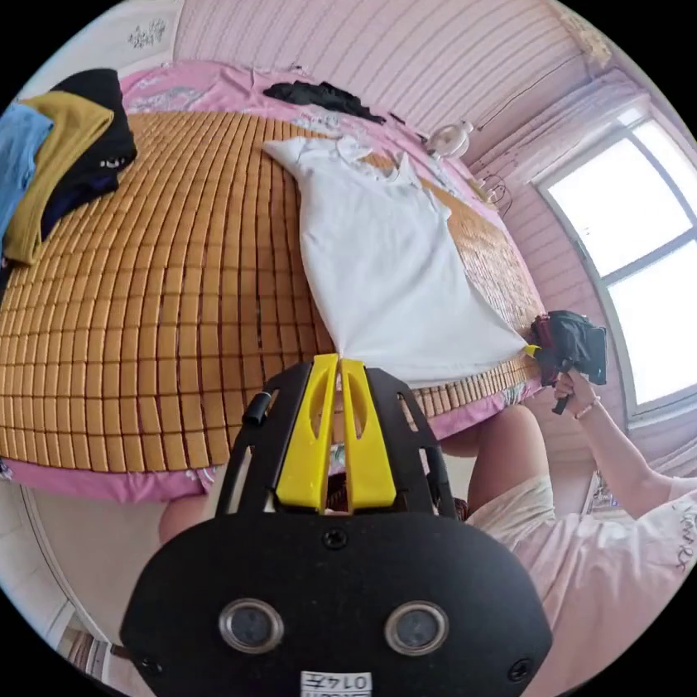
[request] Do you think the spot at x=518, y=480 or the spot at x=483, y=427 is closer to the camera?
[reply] The spot at x=518, y=480.
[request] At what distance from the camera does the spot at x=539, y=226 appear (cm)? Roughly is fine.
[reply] 174 centimetres.
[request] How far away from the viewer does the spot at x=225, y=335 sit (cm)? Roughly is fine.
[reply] 31 centimetres.
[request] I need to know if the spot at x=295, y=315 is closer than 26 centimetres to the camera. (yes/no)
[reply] No.
